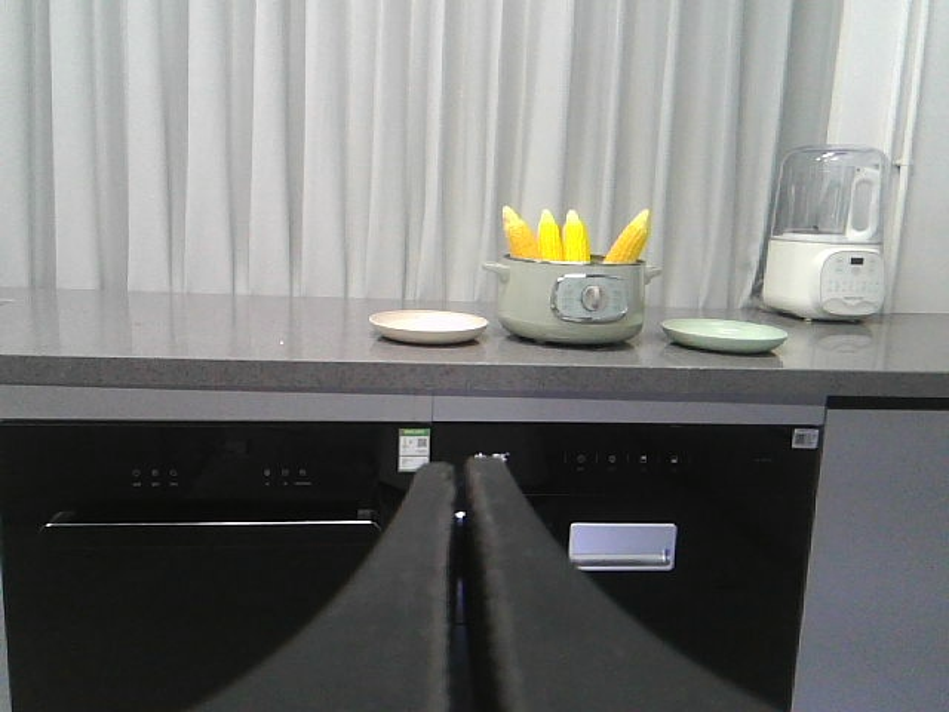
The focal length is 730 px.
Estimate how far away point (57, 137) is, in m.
1.542
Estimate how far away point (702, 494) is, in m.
1.071
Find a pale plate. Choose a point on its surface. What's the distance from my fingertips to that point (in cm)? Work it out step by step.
Where the fingertips would meet: pixel (460, 508), depth ≈ 12.0 cm
Pale plate: pixel (404, 325), depth ≈ 118.3 cm
Ahead = object depth - fingertip depth = 118.3 - 12.0 = 106.3 cm
Right of the fingertips ≈ -8.8 cm
Down from the fingertips ≈ -2.9 cm
Straight-line distance = sqrt(ahead^2 + right^2 + down^2) = sqrt(106.3^2 + (-8.8)^2 + (-2.9)^2) = 106.7 cm
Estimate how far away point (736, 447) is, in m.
1.063
